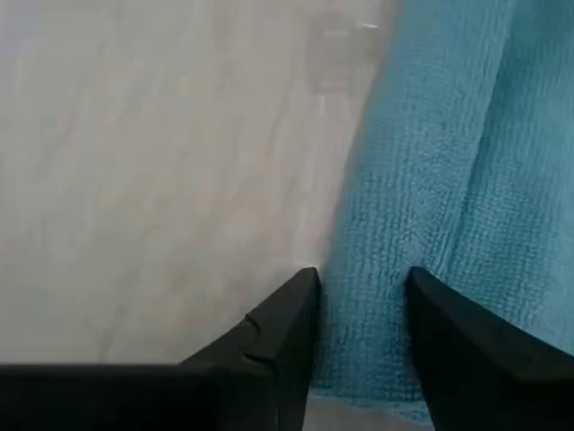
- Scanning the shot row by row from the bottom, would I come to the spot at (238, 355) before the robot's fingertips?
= yes
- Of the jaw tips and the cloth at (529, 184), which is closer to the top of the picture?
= the cloth at (529, 184)
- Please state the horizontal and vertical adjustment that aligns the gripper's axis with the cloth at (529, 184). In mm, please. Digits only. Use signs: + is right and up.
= [54, 22]
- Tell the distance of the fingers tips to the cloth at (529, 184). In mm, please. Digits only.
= 63
